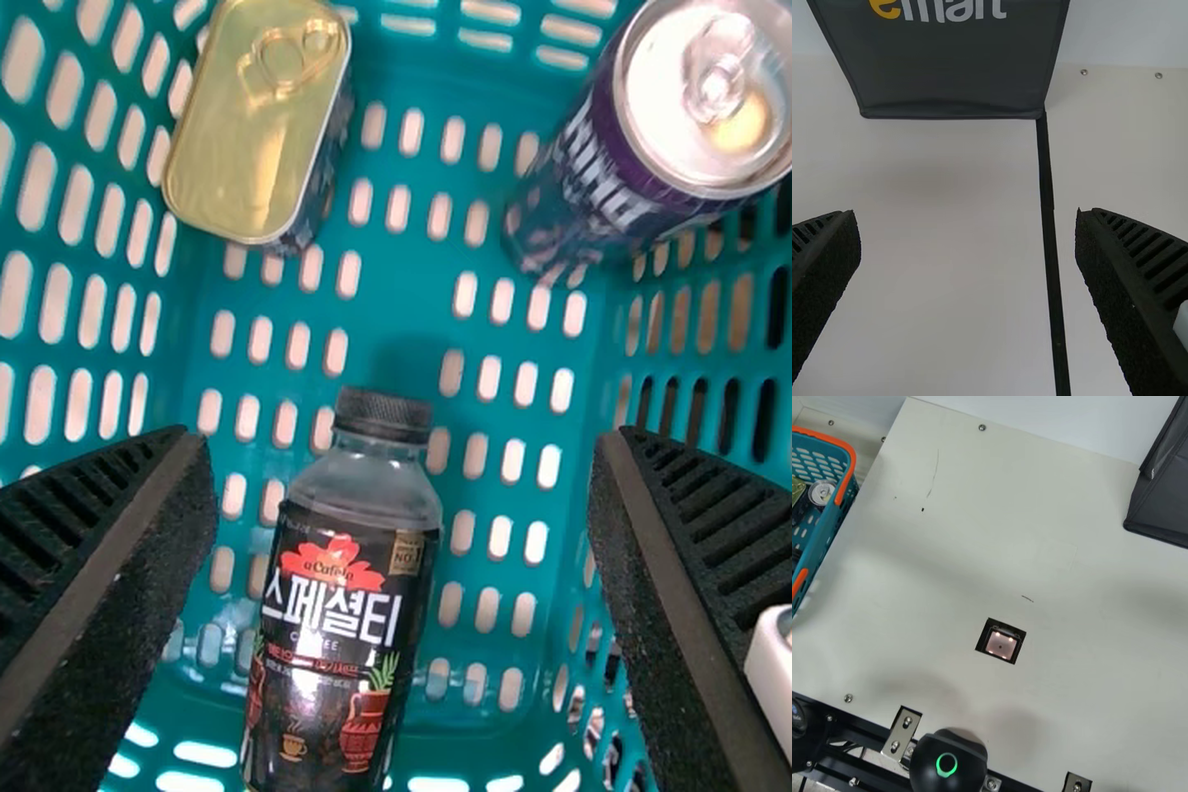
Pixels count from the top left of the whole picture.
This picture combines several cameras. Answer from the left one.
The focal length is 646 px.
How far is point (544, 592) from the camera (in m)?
0.310
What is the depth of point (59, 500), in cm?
9.5
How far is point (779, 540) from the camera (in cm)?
8.6
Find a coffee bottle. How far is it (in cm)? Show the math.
Location: (341, 619)
Edges: (267, 583), (425, 614)
Span in the image = √((425 - 267)² + (614 - 583)²) = 161 px
Real span ≈ 6.1 cm
Depth = focal length × real span / span in the image = 646 × 6.1 / 161 = 24.5 cm
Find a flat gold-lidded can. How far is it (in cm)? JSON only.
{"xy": [257, 123], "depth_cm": 25.0}
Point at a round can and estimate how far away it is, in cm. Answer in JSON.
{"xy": [670, 134], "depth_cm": 15.6}
